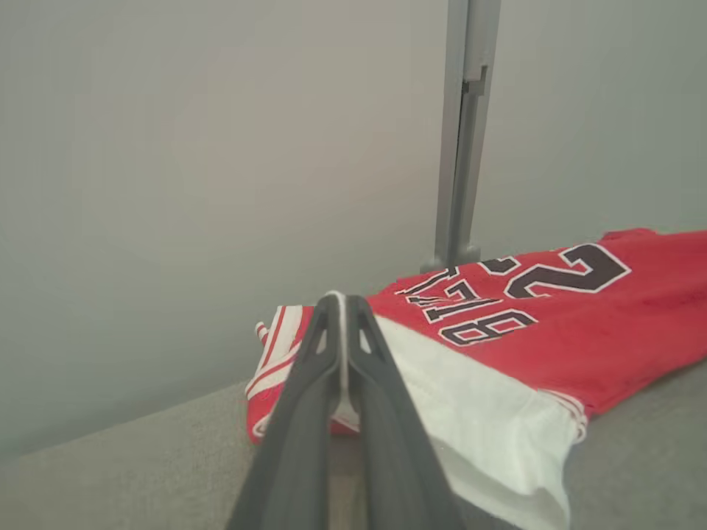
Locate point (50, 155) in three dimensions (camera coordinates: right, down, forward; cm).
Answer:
(-26.5, -9.6, 30.7)

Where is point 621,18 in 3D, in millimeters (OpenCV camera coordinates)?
(361, -333, 480)

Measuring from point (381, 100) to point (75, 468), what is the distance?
0.42 m

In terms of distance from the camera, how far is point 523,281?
0.792 feet

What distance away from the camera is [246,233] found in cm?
41.5

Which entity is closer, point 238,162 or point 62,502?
point 62,502

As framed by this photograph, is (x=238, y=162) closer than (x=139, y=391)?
Yes

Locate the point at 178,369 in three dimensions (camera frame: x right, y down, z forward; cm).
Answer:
(-22.7, 13.5, 45.8)

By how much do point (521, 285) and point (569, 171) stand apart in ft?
1.48

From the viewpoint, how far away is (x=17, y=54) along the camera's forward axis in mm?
268

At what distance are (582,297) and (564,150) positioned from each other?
0.43m

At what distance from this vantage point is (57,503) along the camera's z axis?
17.6cm

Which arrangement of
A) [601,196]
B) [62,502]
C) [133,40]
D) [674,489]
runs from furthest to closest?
[601,196], [133,40], [62,502], [674,489]

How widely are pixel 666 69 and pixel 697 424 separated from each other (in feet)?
2.04

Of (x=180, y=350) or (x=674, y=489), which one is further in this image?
(x=180, y=350)

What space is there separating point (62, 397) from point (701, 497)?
1.871ft

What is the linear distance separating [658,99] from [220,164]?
0.68 metres

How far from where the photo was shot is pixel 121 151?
0.33 m

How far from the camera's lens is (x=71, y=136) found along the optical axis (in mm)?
307

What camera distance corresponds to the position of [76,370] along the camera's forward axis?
40.4cm

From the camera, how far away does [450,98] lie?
44.8 cm

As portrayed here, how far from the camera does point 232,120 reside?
0.36 meters

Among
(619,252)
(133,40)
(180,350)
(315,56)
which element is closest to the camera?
(619,252)
